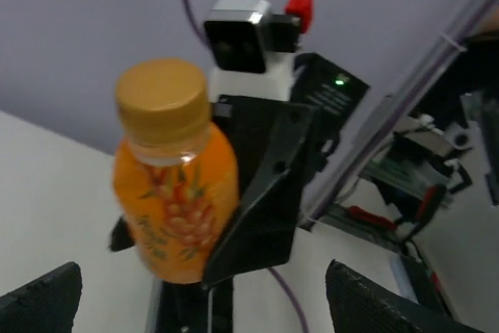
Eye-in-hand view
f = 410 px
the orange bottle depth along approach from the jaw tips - 2.2 inches
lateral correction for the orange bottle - Left
